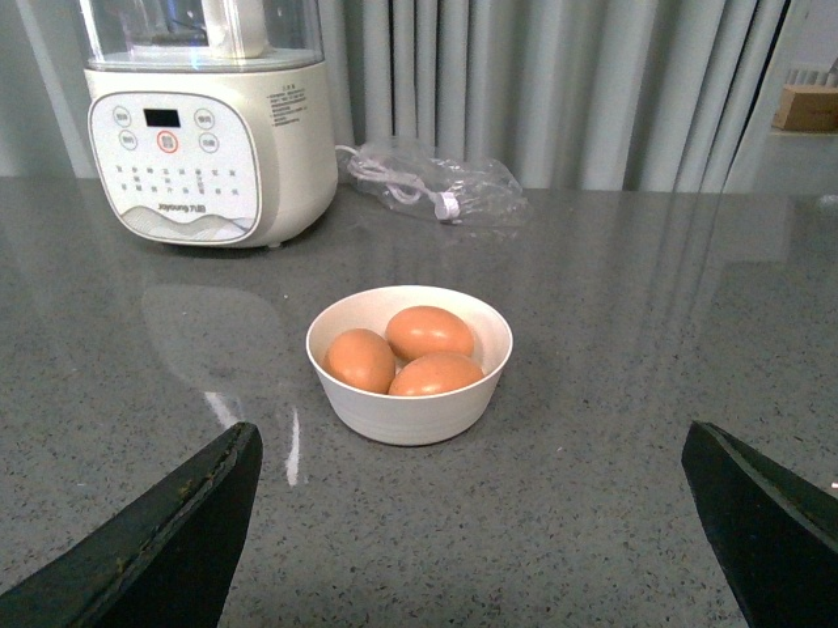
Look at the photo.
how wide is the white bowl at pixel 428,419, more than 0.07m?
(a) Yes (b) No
a
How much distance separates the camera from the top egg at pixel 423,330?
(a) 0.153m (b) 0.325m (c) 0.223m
b
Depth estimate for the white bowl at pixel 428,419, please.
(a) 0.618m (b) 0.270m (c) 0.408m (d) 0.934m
b
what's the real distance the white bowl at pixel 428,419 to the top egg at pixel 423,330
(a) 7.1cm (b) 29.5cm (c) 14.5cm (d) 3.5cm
a
